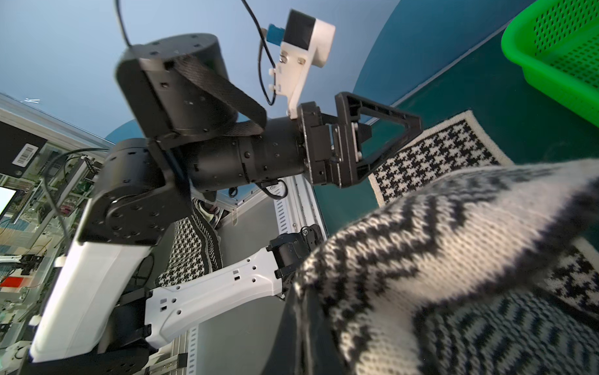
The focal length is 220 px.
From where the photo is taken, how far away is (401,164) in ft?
1.60

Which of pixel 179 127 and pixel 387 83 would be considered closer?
pixel 179 127

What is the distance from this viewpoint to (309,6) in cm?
38.8

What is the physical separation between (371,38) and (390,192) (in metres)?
0.30

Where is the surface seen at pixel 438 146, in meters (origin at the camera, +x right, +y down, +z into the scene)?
(0.285, -0.078, 0.452)

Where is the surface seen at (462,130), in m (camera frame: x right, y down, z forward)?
(0.323, -0.105, 0.436)

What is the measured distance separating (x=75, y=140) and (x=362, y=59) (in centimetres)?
64.7

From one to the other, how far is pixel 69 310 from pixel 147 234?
0.13m

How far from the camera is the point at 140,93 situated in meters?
0.14

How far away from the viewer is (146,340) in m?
0.30

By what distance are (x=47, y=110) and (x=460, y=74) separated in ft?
2.88

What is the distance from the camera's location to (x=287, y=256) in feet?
1.24

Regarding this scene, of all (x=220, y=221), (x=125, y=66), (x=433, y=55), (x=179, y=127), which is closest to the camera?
(x=125, y=66)

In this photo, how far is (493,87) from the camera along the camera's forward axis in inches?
16.99

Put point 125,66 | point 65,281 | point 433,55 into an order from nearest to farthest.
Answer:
1. point 125,66
2. point 65,281
3. point 433,55

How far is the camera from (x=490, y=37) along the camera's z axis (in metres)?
0.47

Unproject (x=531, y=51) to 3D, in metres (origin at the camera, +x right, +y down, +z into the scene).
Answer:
(0.418, -0.227, 0.390)

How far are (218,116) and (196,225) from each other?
0.66 metres

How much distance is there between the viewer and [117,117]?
0.48 metres

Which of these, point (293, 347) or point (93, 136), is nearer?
point (293, 347)

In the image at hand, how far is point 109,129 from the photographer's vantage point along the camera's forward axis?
0.49 metres

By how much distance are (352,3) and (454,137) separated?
1.029 ft
